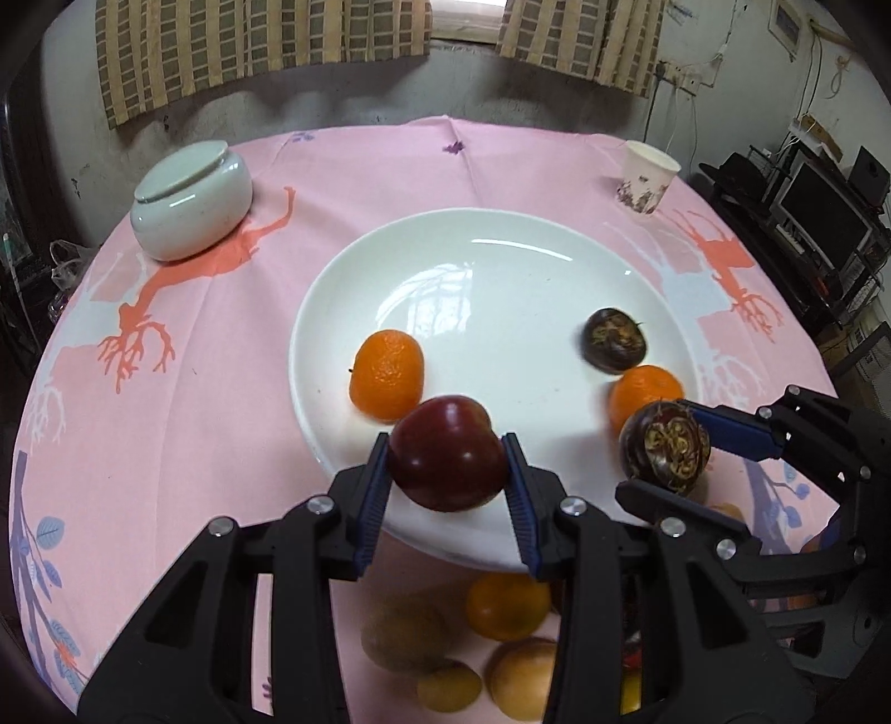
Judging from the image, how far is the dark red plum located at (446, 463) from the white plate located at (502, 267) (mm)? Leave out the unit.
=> 192
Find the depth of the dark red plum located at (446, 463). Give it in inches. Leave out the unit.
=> 3.8
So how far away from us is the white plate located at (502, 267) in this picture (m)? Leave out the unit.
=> 0.256
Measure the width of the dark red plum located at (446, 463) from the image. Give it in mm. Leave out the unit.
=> 36
